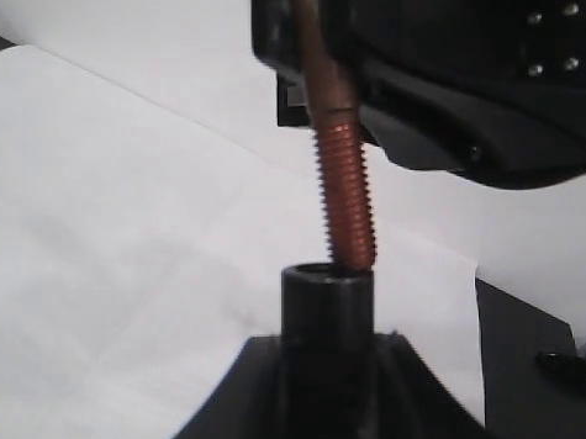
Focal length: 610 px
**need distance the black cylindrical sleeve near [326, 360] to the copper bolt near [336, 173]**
~1.3 inches

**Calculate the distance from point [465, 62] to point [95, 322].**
~14.4 inches

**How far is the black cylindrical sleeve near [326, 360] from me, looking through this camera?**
~4.1 inches

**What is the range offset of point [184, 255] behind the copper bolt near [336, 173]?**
~15.9 inches

